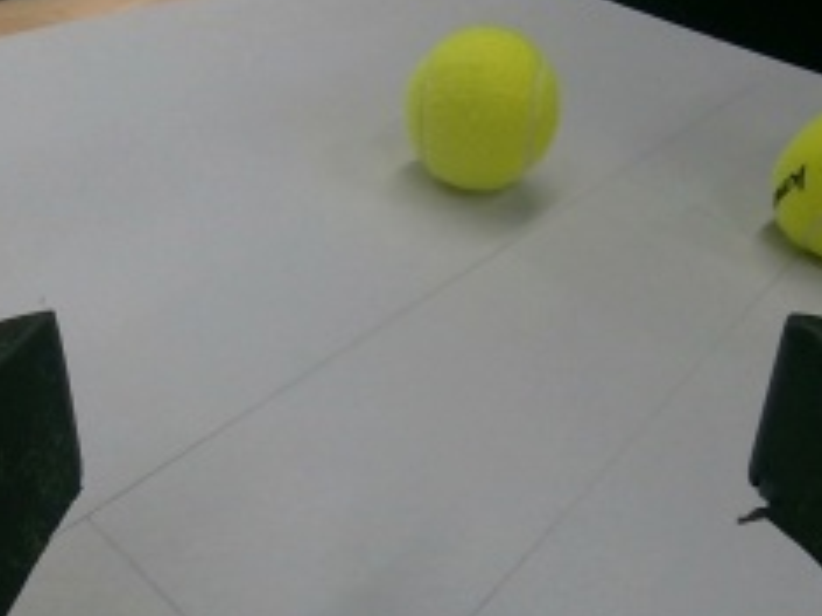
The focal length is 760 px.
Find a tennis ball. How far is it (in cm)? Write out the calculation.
Position in the image: (484, 85)
Opposite edges: (424, 165), (537, 51)
Size in pixels = sqrt((537 - 424)^2 + (165 - 51)^2) = 161 px
Actual size ≈ 6.3 cm
Depth = focal length * actual size / size in pixels = 760 * 6.3 / 161 = 29.7 cm
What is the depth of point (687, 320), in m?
0.29
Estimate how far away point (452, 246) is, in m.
0.31
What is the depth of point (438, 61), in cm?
30.7
